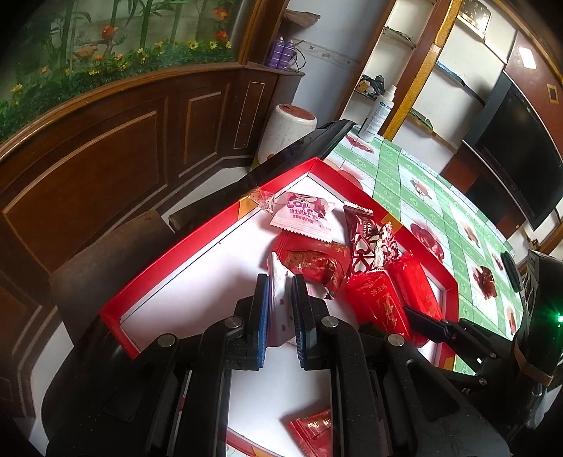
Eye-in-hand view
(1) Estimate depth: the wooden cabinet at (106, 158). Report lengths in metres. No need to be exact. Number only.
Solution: 0.55
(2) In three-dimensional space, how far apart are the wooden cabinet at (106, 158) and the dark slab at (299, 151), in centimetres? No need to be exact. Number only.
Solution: 68
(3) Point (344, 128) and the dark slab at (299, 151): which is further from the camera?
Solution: point (344, 128)
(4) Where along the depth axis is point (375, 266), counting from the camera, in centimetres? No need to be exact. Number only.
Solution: 19
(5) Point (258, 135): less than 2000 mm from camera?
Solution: Yes
